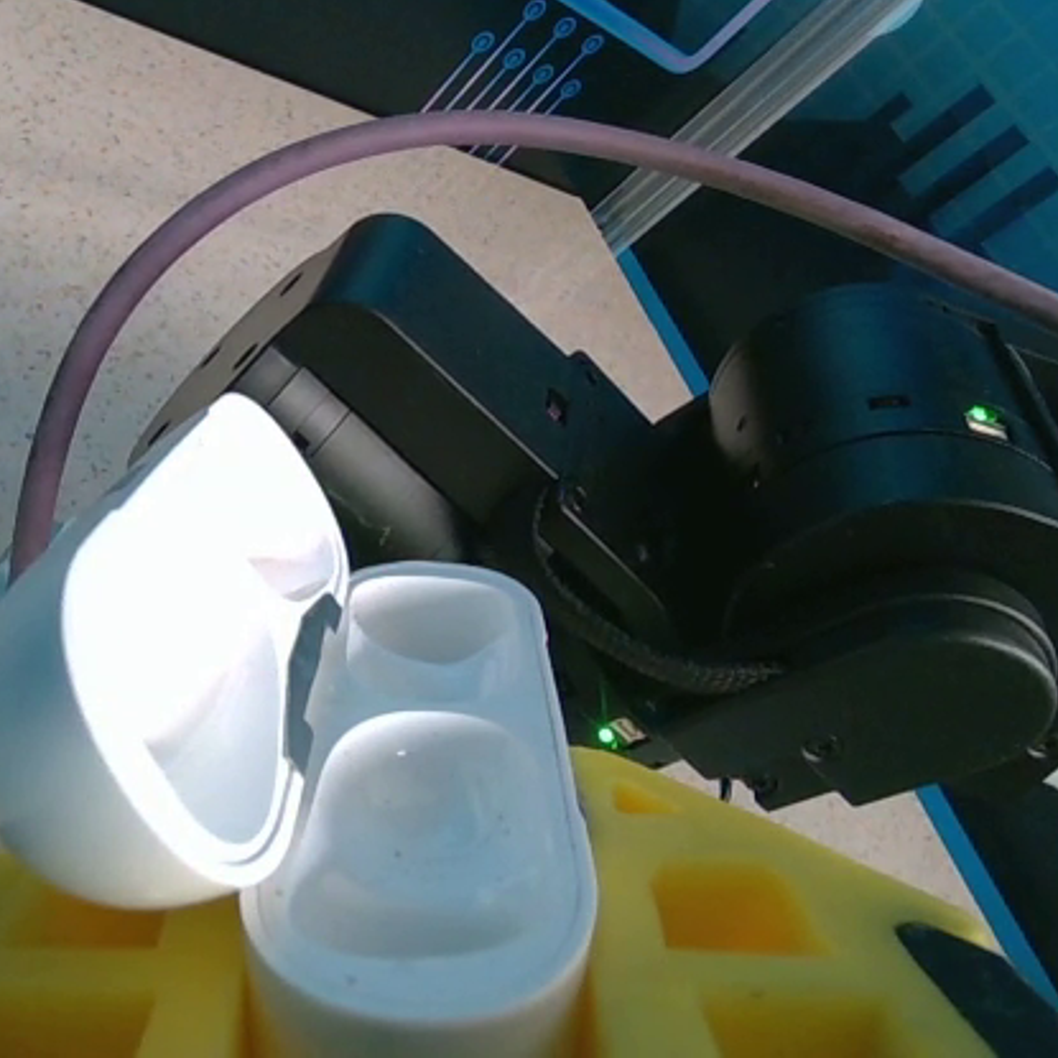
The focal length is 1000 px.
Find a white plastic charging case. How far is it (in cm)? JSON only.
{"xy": [207, 715], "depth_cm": 6.5}
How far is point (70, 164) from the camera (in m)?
0.484
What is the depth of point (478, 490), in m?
0.173
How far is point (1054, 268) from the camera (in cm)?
72.0
